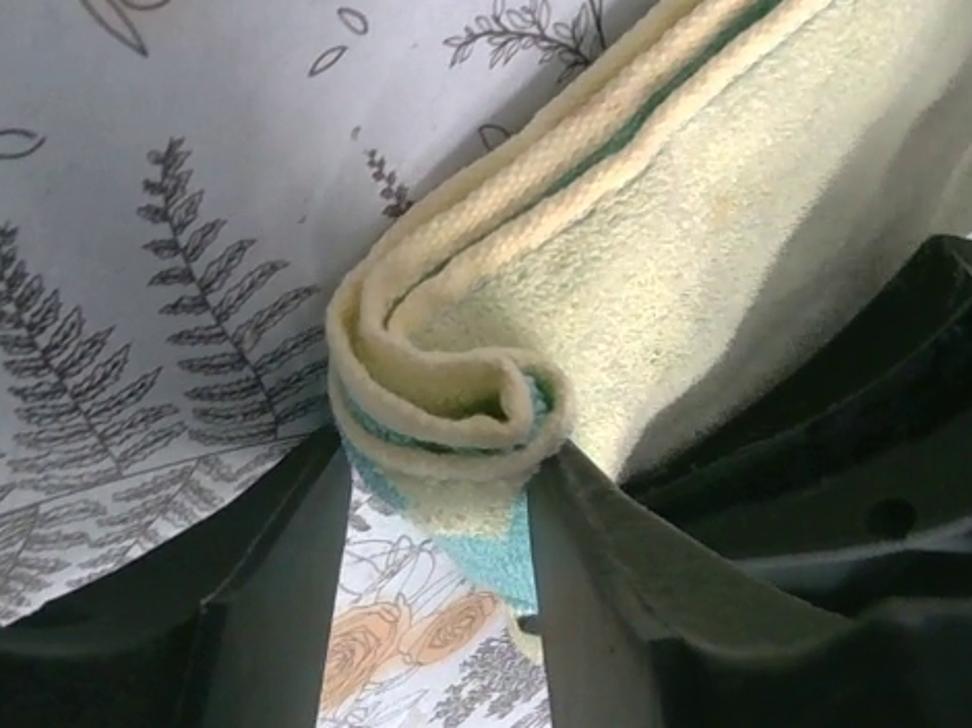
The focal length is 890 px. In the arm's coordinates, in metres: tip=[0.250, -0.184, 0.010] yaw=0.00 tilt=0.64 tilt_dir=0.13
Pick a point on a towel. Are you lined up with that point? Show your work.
Towel: at (813, 118)
Going straight down, the gripper lands at: (433, 440)
Error right in the image ≈ 0.076 m
Error up in the image ≈ 0.037 m
Image right, in the arm's axes = (cos(yaw), sin(yaw)) = (cos(0.00), sin(0.00)) = (1.000, 0.000)
Image up, in the arm's axes = (-sin(yaw), cos(yaw)) = (0.000, 1.000)
Move = error right · image right + error up · image up = 0.076 · (1.000, 0.000) + 0.037 · (0.000, 1.000) = (0.076, 0.037) m
Target = tip + move = (0.250, -0.184) + (0.076, 0.037) = (0.326, -0.147) m
Distance to move = √(0.076² + 0.037²) = 0.085 m
Lined up (within 0.02 m)? 0.085 ≥ 0.02, so no
